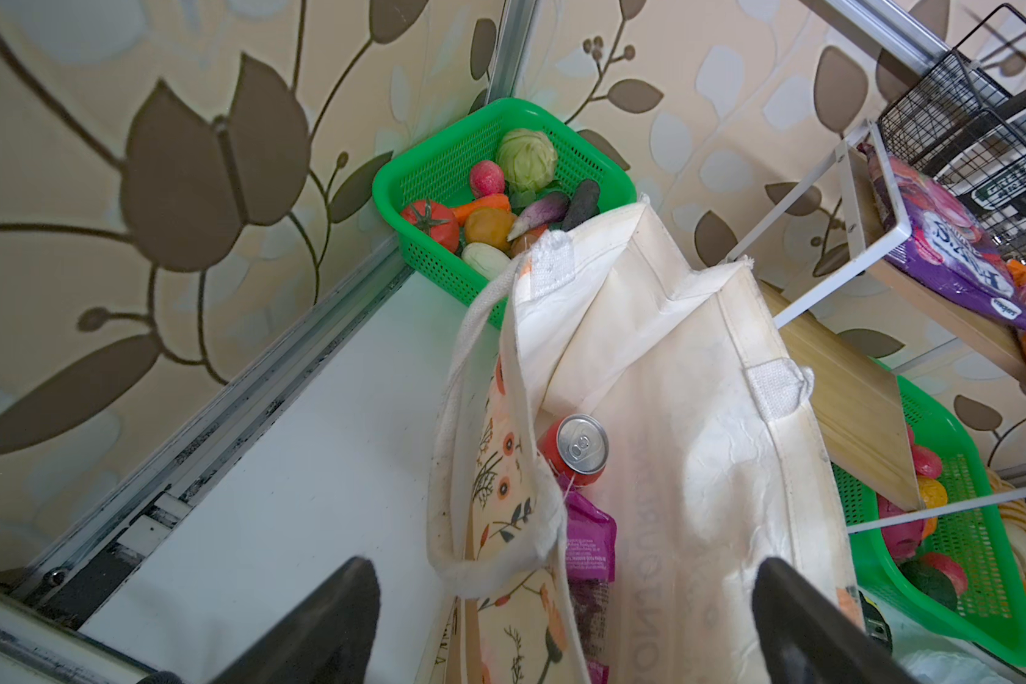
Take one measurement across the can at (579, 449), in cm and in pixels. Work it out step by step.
Physical size ≈ 6.0 cm
Edge pixels: (553, 423), (601, 471)
Apparent size = √((601 - 553)² + (471 - 423)²) = 68 px
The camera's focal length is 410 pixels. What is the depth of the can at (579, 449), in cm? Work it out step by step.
Distance from the camera = focal length · physical size / apparent size = 410 · 6.0 / 68 = 36.2 cm
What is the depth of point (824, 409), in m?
0.47
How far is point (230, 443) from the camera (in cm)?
38.8
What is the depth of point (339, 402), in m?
0.42
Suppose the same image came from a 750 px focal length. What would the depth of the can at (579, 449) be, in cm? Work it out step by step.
Distance from the camera = focal length · physical size / apparent size = 750 · 6.0 / 68 = 66.2 cm
